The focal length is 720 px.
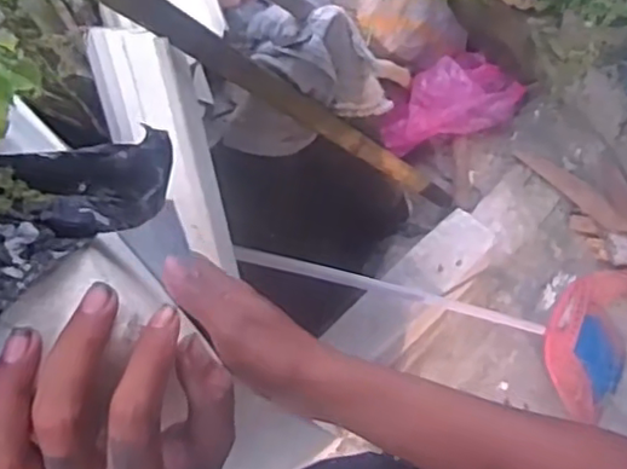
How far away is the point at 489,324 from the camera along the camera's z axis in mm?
1433

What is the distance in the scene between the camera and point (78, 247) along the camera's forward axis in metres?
0.320

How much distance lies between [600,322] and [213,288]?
44.43 inches

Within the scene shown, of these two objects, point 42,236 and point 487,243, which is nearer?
point 42,236

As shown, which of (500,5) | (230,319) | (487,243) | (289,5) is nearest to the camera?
(230,319)

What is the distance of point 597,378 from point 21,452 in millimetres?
1279

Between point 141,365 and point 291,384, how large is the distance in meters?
0.153

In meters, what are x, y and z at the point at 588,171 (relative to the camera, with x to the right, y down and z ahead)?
(0.569, -0.132, 1.419)

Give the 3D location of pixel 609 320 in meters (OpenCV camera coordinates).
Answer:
(0.613, 0.180, 1.416)

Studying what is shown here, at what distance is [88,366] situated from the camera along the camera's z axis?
301 millimetres

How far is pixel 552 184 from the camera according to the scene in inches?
56.96

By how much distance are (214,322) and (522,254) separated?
1131 mm

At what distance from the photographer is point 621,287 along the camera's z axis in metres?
1.443

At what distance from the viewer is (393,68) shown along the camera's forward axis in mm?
1394

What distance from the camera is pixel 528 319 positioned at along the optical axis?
1413 mm

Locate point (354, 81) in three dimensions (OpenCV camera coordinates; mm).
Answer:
(56, -200, 940)

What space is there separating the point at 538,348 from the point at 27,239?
1231 millimetres

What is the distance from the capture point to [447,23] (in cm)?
150.6

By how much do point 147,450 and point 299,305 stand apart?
0.892 meters

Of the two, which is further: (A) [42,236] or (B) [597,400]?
(B) [597,400]

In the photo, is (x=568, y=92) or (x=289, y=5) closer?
(x=289, y=5)

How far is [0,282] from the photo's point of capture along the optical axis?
1.005ft

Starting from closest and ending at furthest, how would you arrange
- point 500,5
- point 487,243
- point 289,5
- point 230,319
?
point 230,319 → point 289,5 → point 487,243 → point 500,5
